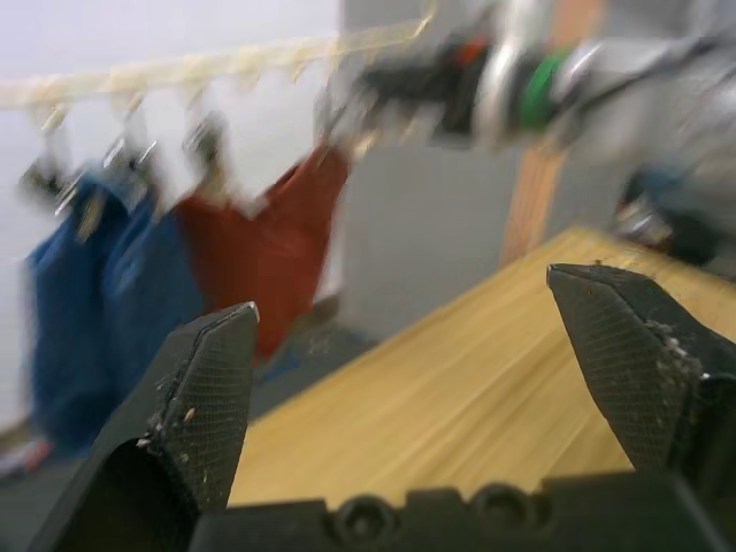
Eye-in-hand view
- depth to the point at (622, 119) (centimeters): 25.5
- the point at (696, 407) depth estimate (centimeters): 6.2
- greater camera distance (the point at (453, 355), the point at (630, 370)): point at (453, 355)
- the point at (706, 357) range from camera (centimeters): 6.3
- distance from camera to the point at (705, 490) (centimeters): 6.5
- measured depth of the point at (165, 349) (centimeters): 7.8
- the point at (165, 349)–the point at (630, 370) distance (centimeters): 7.9
- d(the point at (622, 119), the point at (453, 355)) (centimeters): 25.2
